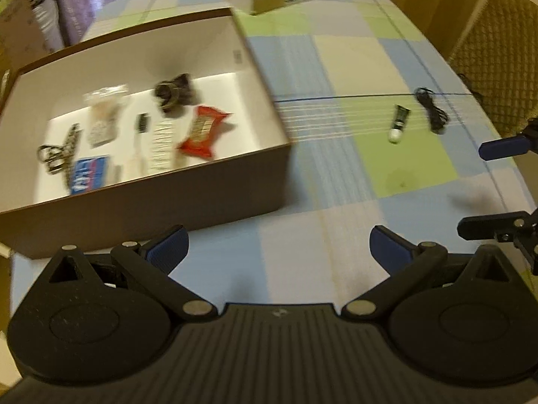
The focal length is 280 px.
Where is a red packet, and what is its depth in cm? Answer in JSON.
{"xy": [203, 133], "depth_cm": 33.1}
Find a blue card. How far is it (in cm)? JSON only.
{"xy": [88, 174], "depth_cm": 27.6}
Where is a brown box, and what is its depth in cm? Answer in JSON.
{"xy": [143, 199], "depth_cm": 20.5}
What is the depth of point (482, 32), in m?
0.728
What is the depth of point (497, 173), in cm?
36.3
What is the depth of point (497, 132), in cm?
41.8
